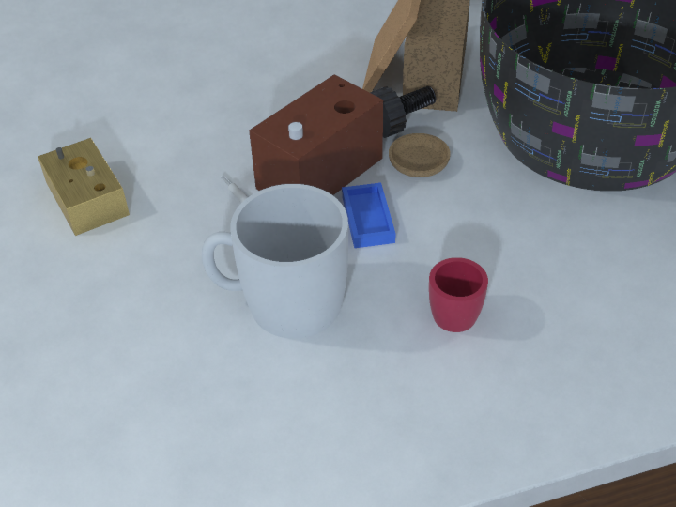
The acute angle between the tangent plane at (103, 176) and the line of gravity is 90 degrees.
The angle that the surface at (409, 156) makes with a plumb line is 90 degrees.
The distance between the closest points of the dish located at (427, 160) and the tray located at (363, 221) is 2.7 cm.
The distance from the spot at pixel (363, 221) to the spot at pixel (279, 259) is 9.6 cm.
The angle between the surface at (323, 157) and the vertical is 0 degrees.
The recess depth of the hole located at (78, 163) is 0.7 cm.
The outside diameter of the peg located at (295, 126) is 1.2 cm.
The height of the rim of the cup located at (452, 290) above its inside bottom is 4.4 cm.
